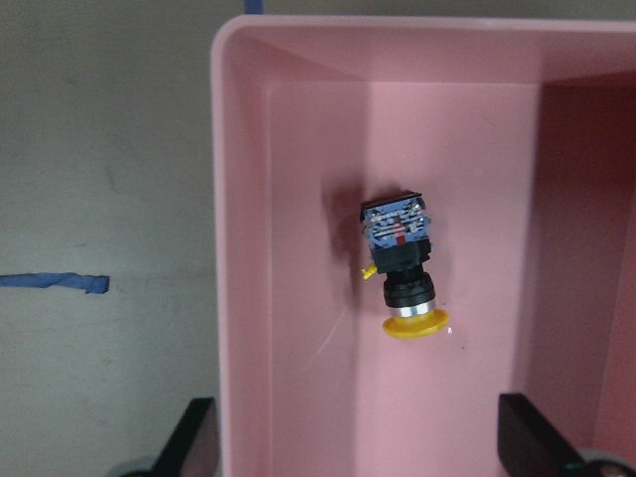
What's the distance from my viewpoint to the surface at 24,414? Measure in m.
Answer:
Approximately 0.307 m.
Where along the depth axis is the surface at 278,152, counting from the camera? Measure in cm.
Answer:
Approximately 26.9 cm.
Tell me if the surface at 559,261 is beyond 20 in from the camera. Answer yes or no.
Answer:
No.
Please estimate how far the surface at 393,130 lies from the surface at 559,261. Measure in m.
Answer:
Approximately 0.132 m.
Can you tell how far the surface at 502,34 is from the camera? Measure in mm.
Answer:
Approximately 171 mm.
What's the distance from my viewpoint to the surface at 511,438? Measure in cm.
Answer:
Approximately 13.5 cm.
